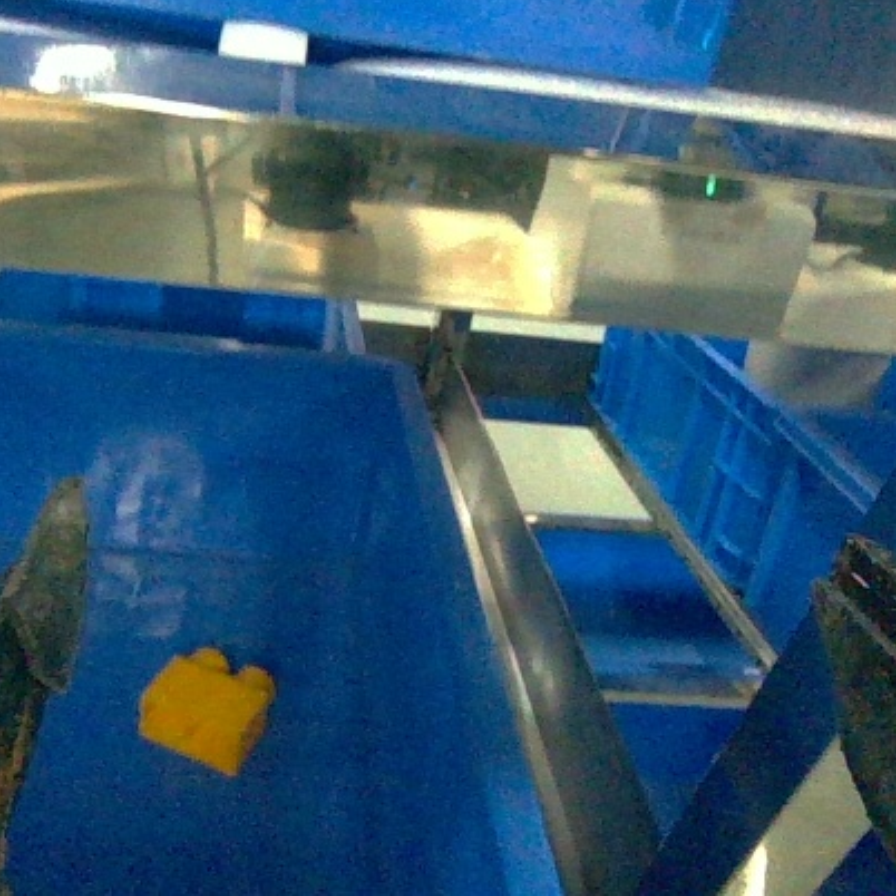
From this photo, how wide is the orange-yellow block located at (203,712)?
Maybe 6.7 centimetres.
